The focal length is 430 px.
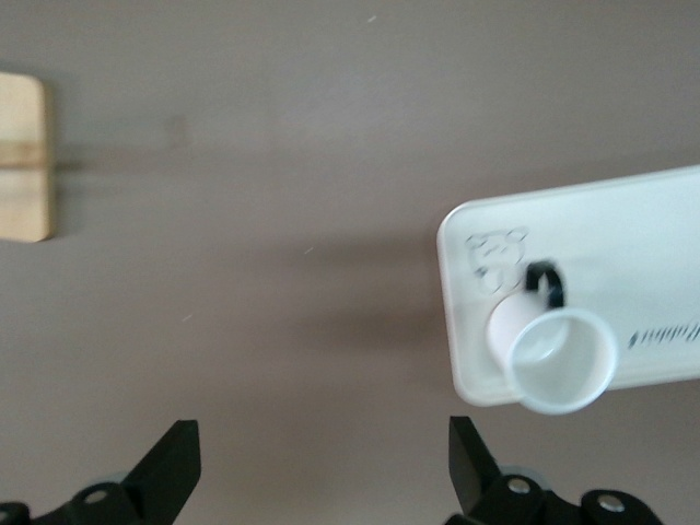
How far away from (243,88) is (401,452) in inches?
16.58

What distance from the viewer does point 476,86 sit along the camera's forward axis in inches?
15.71

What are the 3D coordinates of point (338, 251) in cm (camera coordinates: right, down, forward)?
(-1.5, -1.7, 43.5)

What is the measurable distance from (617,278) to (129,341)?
1.715 ft

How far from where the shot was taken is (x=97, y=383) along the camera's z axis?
47.1 centimetres

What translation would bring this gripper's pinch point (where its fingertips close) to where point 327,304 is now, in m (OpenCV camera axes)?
(-0.017, -0.023, 0.283)

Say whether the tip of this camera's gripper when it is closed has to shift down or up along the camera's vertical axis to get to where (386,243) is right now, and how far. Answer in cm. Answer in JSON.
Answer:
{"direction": "up", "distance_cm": 8.6}

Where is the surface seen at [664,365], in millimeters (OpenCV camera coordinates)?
(336, 107, 454)

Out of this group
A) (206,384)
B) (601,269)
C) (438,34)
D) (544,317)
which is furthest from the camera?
(206,384)

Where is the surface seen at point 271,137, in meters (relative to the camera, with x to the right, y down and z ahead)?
(-0.080, -0.127, 0.413)

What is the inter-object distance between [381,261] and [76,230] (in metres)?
0.318

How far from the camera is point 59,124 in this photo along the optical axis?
0.415m

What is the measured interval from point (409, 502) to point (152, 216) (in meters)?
0.430

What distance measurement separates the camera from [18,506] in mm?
100

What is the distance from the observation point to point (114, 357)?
0.464 m

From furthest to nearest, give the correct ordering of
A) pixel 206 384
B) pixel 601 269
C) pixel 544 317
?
pixel 206 384, pixel 601 269, pixel 544 317

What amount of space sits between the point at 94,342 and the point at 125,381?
0.176 ft

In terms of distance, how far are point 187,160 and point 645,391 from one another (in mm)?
543

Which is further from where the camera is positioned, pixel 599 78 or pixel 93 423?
pixel 93 423

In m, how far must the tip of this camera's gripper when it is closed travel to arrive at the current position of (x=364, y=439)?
0.340

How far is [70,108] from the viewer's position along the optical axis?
0.411 meters

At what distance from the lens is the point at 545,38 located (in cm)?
38.9

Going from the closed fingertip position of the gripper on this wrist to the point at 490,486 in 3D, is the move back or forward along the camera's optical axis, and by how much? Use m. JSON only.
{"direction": "back", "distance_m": 0.056}

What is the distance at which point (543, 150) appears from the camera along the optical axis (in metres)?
0.410

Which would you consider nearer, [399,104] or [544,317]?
[544,317]

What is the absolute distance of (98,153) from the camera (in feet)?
1.377
